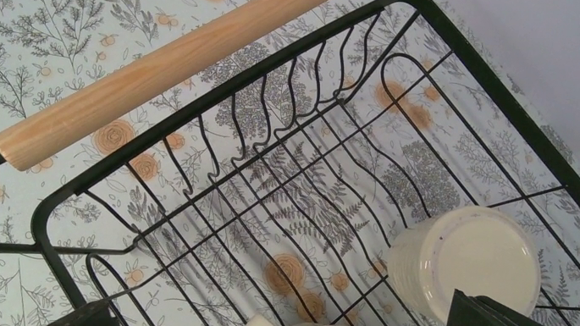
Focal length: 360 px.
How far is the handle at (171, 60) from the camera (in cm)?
16.1
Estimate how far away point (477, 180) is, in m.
0.423
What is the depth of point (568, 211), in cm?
43.7
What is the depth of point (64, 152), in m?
0.345
